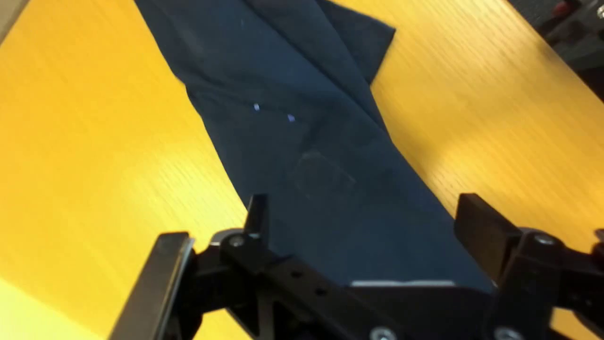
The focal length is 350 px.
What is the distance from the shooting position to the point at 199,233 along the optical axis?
0.38 metres

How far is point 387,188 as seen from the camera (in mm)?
319

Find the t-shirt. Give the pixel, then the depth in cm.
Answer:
(292,141), 33.6 cm

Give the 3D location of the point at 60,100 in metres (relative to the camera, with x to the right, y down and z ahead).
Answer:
(-0.288, -0.084, 0.412)

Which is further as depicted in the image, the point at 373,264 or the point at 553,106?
the point at 373,264

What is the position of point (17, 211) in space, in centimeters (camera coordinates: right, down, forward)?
(-37.4, 5.3, 45.5)

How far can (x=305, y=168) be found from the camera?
337 mm

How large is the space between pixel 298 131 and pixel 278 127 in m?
0.02

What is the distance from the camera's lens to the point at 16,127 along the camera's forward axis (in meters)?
0.44

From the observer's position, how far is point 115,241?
1.369 ft

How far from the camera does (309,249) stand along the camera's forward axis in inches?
13.81

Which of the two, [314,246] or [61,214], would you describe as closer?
[314,246]

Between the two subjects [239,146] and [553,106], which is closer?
[553,106]

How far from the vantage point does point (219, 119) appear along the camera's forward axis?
354 millimetres

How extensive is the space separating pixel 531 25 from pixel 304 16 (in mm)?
190

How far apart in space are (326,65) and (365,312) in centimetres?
27.3

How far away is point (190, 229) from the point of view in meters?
0.39

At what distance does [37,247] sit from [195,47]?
34.5 centimetres
